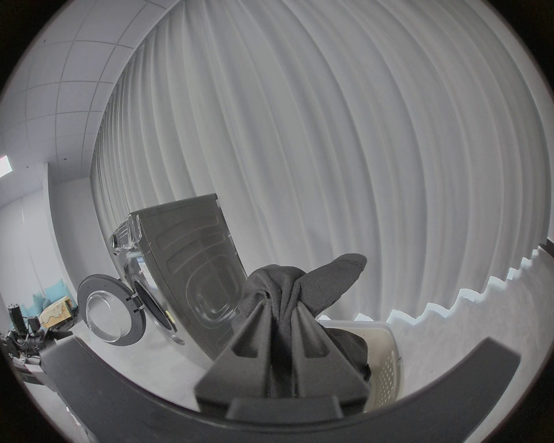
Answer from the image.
camera-to-point at [226, 124] distance (cm):
63.2
range to the point at [405, 292] (cm):
48.3
distance camera to the point at [162, 221] (cm):
41.5
real distance the point at [226, 124] to the point at [233, 294] (cm):
81.5
